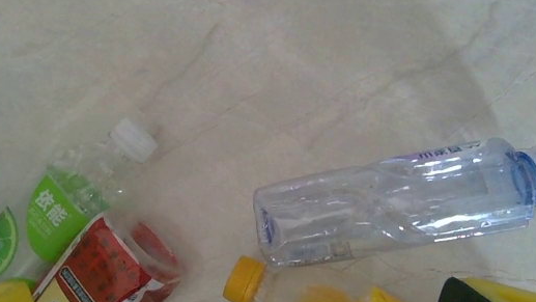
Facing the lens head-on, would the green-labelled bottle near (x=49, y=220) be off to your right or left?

right

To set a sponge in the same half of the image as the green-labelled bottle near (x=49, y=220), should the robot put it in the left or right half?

left

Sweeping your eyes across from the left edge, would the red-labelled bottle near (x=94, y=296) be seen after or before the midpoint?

before

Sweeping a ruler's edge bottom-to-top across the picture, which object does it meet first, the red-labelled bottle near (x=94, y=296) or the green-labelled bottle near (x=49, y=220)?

the red-labelled bottle

